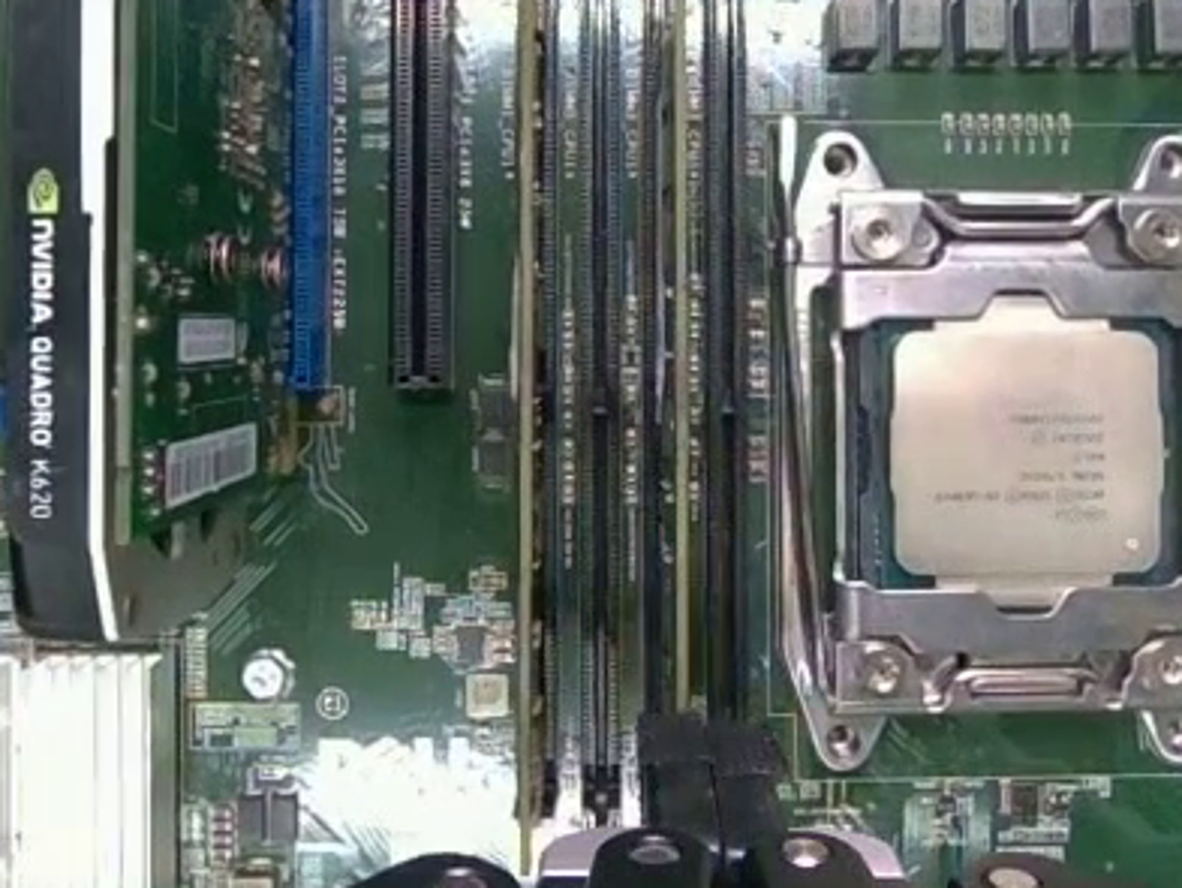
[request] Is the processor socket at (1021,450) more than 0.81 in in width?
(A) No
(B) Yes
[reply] B
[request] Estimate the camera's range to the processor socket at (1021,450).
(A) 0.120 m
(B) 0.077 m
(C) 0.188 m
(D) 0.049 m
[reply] C
